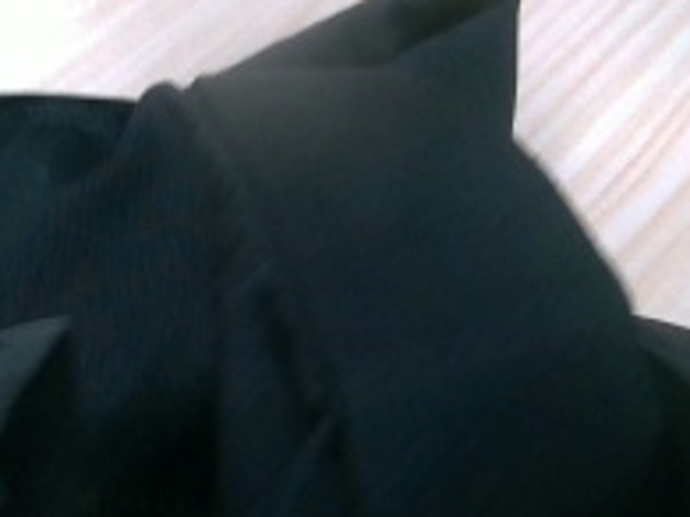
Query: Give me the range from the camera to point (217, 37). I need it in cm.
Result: Depth: 23 centimeters.
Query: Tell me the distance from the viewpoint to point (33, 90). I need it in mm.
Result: The depth is 211 millimeters.
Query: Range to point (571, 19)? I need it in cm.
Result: I'd say 25 centimeters.
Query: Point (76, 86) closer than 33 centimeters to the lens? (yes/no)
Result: yes
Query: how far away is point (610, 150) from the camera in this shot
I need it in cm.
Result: Point (610, 150) sits about 23 centimeters away.
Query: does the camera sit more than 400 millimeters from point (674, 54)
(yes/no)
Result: no
